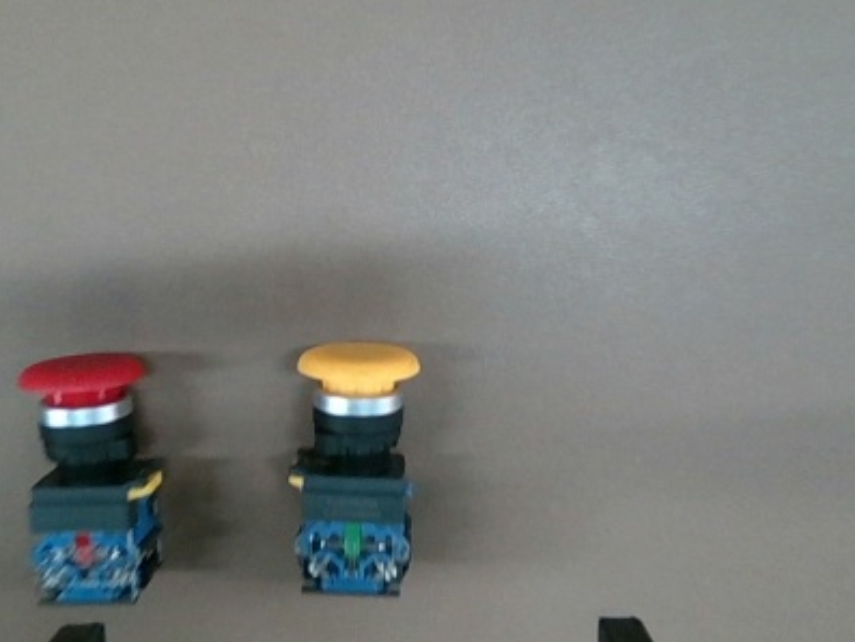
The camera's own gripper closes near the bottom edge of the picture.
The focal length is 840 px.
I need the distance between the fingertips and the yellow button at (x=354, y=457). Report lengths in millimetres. About 104 millimeters.
